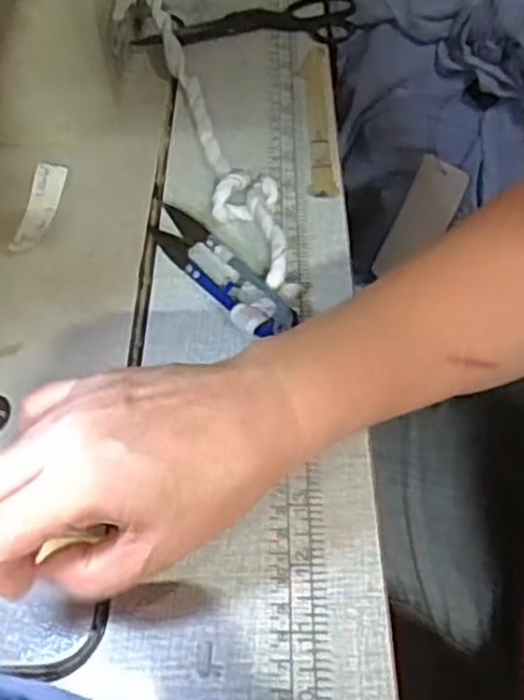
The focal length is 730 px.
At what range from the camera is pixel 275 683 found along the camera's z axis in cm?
30.2

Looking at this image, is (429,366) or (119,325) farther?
(119,325)

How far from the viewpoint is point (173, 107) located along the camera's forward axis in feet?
1.65

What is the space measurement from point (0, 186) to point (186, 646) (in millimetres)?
310

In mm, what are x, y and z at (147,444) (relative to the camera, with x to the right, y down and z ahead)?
(-40, 31, 262)

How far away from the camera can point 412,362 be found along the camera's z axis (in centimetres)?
31.0

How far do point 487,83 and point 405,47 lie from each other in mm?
77

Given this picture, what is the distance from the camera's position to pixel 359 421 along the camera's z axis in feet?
0.98

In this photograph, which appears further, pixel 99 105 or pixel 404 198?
pixel 404 198

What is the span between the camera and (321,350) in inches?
11.91

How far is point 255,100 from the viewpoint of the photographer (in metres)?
0.50

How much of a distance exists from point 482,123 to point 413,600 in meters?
0.36

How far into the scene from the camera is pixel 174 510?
10.44 inches

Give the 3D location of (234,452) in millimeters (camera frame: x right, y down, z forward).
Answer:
(-10, 35, 271)

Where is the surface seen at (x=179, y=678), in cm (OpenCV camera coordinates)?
(-3.2, 12.3, 30.4)

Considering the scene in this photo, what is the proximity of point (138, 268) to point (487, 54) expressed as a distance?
354mm

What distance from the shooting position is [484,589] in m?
0.50

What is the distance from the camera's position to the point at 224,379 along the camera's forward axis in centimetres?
28.7

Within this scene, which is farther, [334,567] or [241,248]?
[241,248]

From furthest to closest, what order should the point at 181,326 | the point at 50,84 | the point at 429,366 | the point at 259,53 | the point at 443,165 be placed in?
the point at 443,165
the point at 259,53
the point at 50,84
the point at 181,326
the point at 429,366

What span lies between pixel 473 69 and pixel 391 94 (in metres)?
0.07

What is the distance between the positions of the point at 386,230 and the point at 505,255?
0.34 metres

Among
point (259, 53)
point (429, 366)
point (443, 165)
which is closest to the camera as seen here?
point (429, 366)
